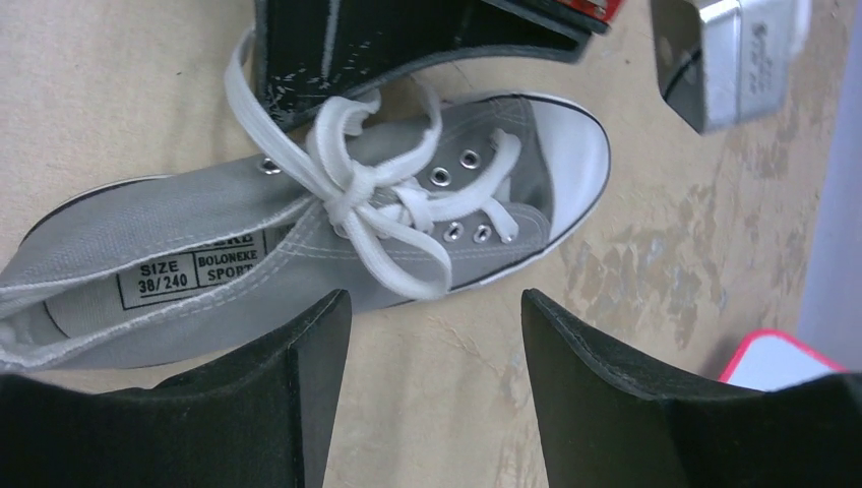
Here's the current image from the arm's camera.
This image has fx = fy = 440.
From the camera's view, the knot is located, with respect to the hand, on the left.
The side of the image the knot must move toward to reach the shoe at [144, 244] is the left.
